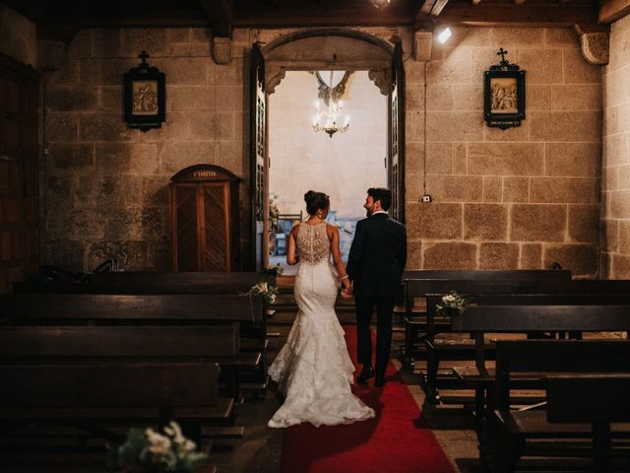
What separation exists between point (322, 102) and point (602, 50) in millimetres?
10000

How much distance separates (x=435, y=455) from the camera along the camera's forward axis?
3.88 metres

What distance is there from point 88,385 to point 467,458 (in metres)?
2.34

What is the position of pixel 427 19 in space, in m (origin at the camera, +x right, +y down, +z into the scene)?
(1.51, -2.91, 8.50)

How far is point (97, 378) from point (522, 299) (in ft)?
11.4

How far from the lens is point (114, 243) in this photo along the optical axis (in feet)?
29.2

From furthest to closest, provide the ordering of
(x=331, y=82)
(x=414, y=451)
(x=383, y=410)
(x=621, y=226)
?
(x=331, y=82)
(x=621, y=226)
(x=383, y=410)
(x=414, y=451)

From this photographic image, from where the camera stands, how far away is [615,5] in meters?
7.94

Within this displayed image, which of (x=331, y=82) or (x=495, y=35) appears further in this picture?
(x=331, y=82)

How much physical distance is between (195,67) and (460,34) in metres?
3.69

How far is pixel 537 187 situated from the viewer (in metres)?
8.78

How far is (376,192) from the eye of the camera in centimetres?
548

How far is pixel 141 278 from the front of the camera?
647 centimetres

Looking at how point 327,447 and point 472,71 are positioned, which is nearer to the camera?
point 327,447

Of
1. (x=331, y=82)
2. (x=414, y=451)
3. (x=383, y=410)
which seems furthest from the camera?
(x=331, y=82)

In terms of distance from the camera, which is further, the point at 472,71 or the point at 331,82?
the point at 331,82

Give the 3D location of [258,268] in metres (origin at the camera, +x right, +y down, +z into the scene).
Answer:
(-0.78, 0.44, 8.70)

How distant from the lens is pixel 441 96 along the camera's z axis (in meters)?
8.80

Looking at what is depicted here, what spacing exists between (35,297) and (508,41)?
6.89 metres

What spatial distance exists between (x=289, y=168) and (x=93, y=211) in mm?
9555

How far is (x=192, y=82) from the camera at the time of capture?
8.83 m

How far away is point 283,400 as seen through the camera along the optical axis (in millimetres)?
5082

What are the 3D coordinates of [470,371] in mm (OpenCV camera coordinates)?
(1041, 909, 4262)
